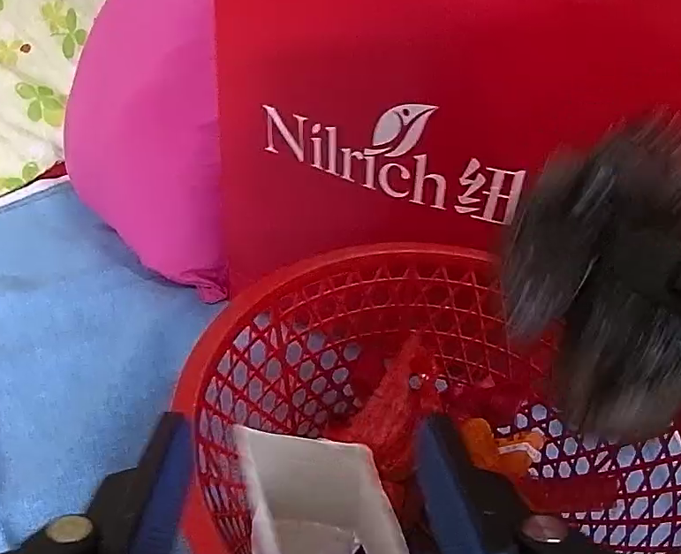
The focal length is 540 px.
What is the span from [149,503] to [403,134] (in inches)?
9.21

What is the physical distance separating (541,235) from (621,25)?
13.3 cm

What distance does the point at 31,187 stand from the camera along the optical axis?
0.689 m

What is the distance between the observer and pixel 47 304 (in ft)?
1.452

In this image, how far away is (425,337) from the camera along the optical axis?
316 mm

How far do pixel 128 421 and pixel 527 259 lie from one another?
0.293 meters

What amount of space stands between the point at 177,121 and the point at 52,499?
0.296 meters

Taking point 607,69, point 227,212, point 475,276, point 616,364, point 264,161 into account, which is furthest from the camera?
point 227,212

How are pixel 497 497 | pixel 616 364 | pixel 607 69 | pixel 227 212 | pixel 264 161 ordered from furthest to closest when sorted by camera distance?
pixel 227 212 > pixel 264 161 > pixel 607 69 > pixel 616 364 > pixel 497 497

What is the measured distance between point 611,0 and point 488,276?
162 millimetres

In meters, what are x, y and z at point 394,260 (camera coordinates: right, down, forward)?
(0.029, -0.009, 0.293)

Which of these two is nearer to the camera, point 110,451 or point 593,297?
point 593,297

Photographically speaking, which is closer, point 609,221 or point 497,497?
point 497,497

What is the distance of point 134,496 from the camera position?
0.277ft

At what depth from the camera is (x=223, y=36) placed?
314 millimetres

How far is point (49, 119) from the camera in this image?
737 millimetres

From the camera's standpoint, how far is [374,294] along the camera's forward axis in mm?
298

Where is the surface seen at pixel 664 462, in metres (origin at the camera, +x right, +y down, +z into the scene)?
(0.155, 0.086, 0.212)

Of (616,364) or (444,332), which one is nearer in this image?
(616,364)

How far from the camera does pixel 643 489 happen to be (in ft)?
0.726

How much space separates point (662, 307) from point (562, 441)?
17.3 centimetres

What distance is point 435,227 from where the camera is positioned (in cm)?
30.5

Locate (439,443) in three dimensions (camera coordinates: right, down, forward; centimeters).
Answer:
(2.1, 3.4, 10.7)
